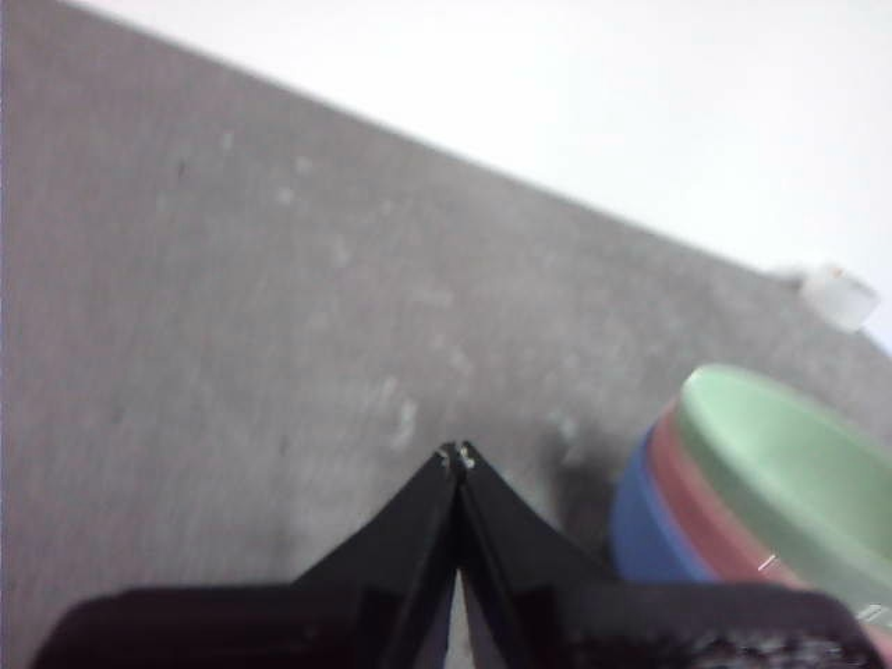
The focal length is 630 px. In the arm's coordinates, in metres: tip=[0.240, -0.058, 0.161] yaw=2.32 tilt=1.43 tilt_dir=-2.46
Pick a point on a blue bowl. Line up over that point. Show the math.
Blue bowl: pixel (651, 549)
Going straight down, the gripper lands: below the image
Error right in the image ≈ 0.131 m
Error up in the image ≈ 0.092 m
Image right, in the arm's axes = (cos(yaw), sin(yaw)) = (cos(2.32), sin(2.32)) = (-0.681, 0.732)
Image up, in the arm's axes = (-sin(yaw), cos(yaw)) = (-0.732, -0.681)
Move = error right × image right + error up × image up = 0.131 × (-0.681, 0.732) + 0.092 × (-0.732, -0.681) = (-0.157, 0.033) m
New position = tip + move = (0.240, -0.058) + (-0.157, 0.033) = (0.083, -0.025) m
Length of the move = √((-0.157)² + 0.033²) = 0.160 m
Lined up to begin with (within 0.02 m)? 0.160 ≥ 0.02, so no
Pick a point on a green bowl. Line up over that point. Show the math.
Green bowl: pixel (803, 480)
Going straight down, the gripper lands: below the image
Error right in the image ≈ 0.248 m
Error up in the image ≈ 0.175 m
Image right, in the arm's axes = (cos(yaw), sin(yaw)) = (cos(2.32), sin(2.32)) = (-0.681, 0.732)
Image up, in the arm's axes = (-sin(yaw), cos(yaw)) = (-0.732, -0.681)
Move = error right × image right + error up × image up = 0.248 × (-0.681, 0.732) + 0.175 × (-0.732, -0.681) = (-0.297, 0.062) m
New position = tip + move = (0.240, -0.058) + (-0.297, 0.062) = (-0.057, 0.004) m
Length of the move = √((-0.297)² + 0.062²) = 0.303 m
Lined up to begin with (within 0.02 m)? 0.303 ≥ 0.02, so no
